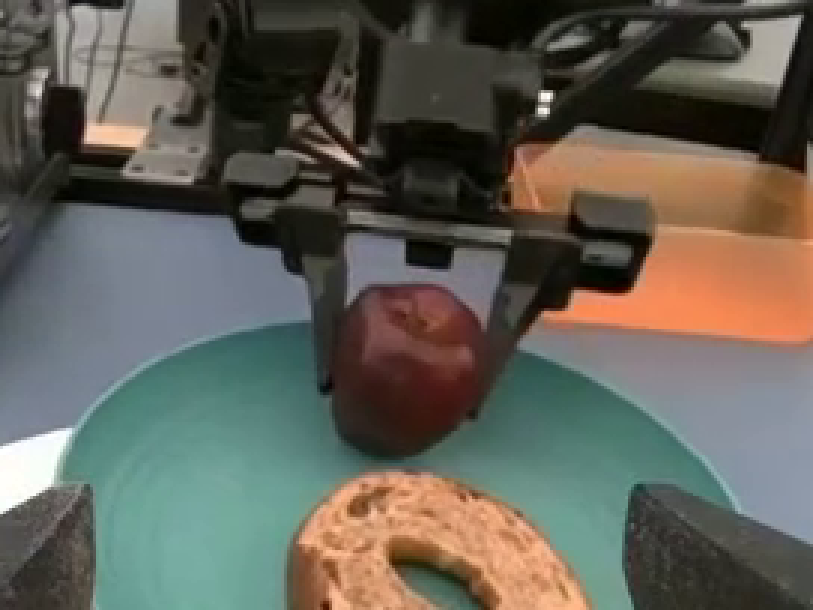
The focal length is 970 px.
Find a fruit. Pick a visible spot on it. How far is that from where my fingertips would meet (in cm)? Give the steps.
Where the fingertips would meet: at (360, 544), depth ≈ 11.0 cm
Fruit: at (405, 366), depth ≈ 38.6 cm
Forward = object depth − fingertip depth = 38.6 − 11.0 = 27.6 cm
Right of the fingertips ≈ 4.3 cm
Down from the fingertips ≈ -2.2 cm
Straight-line distance = √(forward² + right² + down²) = √(27.6² + 4.3² + (-2.2)²) = 28.0 cm
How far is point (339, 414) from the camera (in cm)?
41.5
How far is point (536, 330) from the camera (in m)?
0.560
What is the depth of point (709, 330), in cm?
56.5
